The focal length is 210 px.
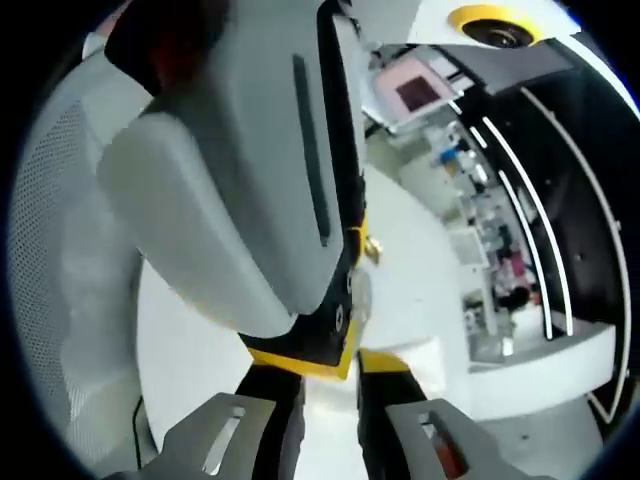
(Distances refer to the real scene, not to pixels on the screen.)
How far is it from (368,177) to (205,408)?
0.644m

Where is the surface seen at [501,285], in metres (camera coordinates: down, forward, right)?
(0.614, 2.807, 2.928)

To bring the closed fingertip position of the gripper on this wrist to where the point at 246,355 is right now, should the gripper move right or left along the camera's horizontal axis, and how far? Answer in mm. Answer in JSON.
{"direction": "left", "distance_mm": 116}

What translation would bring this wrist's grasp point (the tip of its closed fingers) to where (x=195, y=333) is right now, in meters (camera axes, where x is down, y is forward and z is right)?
(0.038, 0.060, -0.165)

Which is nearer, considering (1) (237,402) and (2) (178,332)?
(1) (237,402)

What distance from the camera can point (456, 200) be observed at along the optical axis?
226.5cm

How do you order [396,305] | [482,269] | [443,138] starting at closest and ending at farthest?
[396,305]
[482,269]
[443,138]

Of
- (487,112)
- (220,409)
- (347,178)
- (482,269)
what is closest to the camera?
(220,409)

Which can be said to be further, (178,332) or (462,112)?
(462,112)

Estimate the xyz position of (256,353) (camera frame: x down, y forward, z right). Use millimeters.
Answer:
(45, 81, -34)

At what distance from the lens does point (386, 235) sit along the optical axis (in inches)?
21.86

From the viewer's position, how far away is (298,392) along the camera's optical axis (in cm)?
7.3

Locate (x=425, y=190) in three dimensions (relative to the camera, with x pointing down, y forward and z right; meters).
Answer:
(-0.794, 2.557, 1.225)

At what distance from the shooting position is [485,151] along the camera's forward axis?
10.554 feet

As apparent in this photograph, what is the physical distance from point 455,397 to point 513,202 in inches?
166.98

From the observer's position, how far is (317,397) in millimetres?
255

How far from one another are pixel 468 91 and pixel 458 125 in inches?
34.64

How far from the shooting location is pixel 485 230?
3.330 m

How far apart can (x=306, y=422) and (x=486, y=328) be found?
7.859 ft

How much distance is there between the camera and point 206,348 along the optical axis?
0.621ft

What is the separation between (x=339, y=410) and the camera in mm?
272

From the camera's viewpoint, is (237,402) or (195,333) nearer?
(237,402)

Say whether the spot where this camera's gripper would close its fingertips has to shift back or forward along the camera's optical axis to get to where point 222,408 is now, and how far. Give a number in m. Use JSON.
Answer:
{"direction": "back", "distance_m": 0.079}

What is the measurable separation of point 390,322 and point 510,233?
4.329 m

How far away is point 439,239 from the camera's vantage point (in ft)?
3.094

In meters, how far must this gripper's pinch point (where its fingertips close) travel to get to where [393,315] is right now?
0.364

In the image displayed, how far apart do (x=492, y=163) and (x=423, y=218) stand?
160.72 inches
